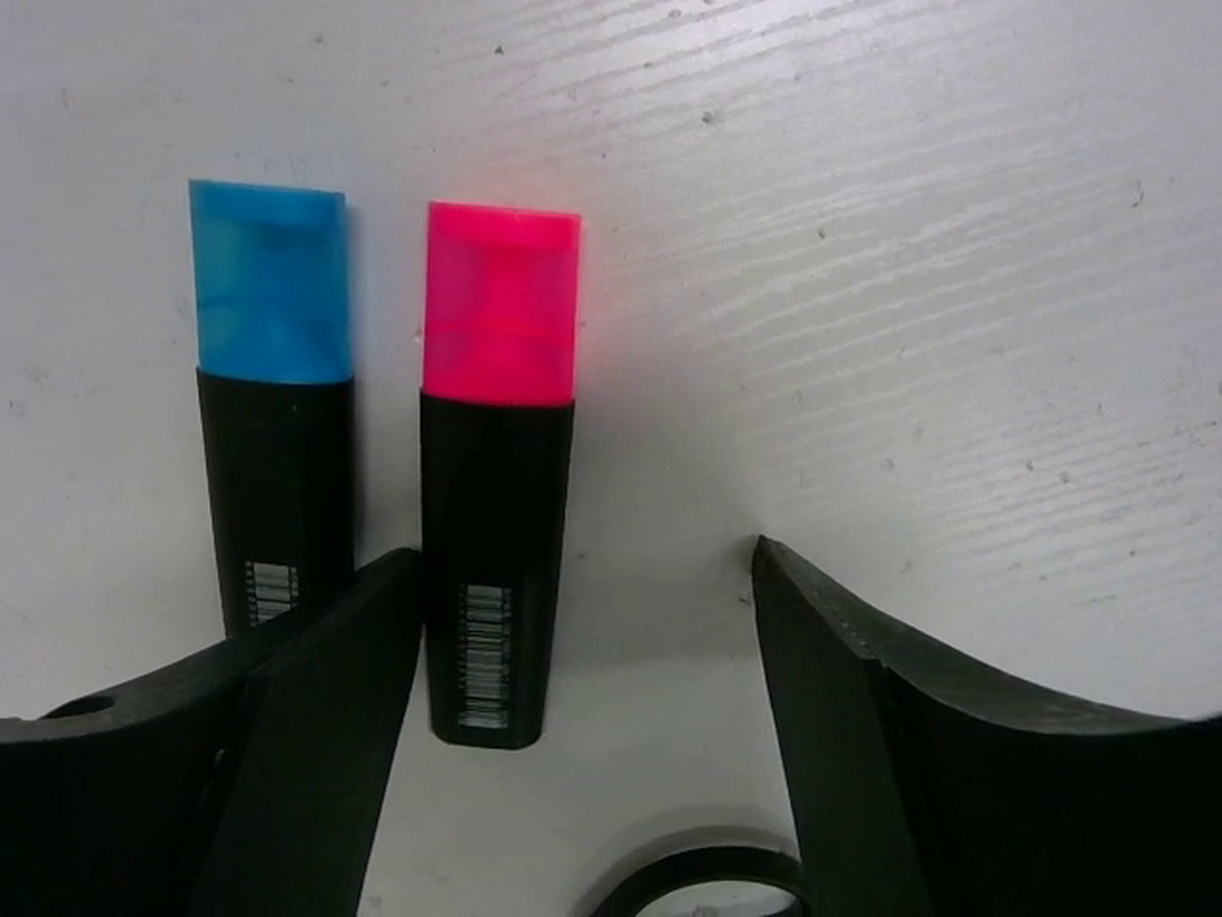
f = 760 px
The breadth of the pink-capped highlighter at 497,553 is about 25mm.
The real-world distance between the blue-capped highlighter at 272,459 and the pink-capped highlighter at 497,553 is approximately 42mm.
